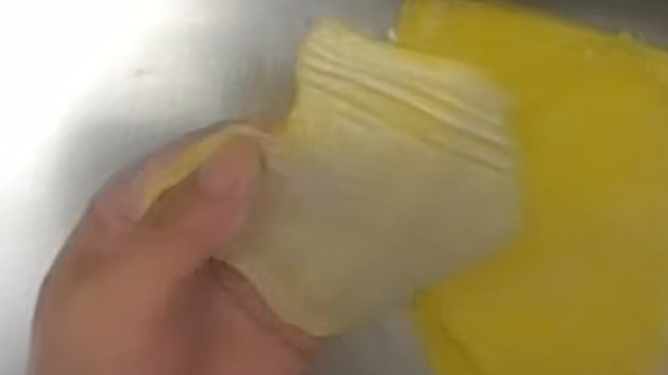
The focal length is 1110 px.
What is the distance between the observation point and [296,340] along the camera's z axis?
1.049 ft

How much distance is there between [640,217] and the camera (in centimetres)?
36.6

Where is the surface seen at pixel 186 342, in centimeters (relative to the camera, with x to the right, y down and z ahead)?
(-3.9, 4.2, 29.7)

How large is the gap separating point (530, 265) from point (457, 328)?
0.031 m

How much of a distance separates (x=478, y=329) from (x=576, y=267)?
3.8cm

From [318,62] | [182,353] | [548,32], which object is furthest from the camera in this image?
[548,32]

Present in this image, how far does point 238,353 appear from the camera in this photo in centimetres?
32.0

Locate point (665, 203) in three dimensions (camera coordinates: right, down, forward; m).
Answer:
(0.108, 0.005, 0.366)

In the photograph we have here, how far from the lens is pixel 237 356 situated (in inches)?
12.58

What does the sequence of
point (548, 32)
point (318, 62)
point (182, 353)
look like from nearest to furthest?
point (318, 62) < point (182, 353) < point (548, 32)

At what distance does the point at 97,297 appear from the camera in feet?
0.903

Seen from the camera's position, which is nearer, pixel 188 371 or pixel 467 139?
pixel 467 139

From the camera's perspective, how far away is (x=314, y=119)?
0.245 meters

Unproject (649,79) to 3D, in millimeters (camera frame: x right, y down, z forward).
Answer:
(102, -35, 366)

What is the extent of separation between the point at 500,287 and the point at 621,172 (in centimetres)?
5.4

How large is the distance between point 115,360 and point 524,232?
0.147 m

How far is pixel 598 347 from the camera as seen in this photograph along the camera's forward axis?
370mm

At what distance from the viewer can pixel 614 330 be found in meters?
0.370

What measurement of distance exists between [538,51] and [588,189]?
0.048 m

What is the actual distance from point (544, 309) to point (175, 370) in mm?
131

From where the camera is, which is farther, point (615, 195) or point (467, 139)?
point (615, 195)

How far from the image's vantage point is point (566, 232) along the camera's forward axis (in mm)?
361

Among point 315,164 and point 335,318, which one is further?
point 335,318
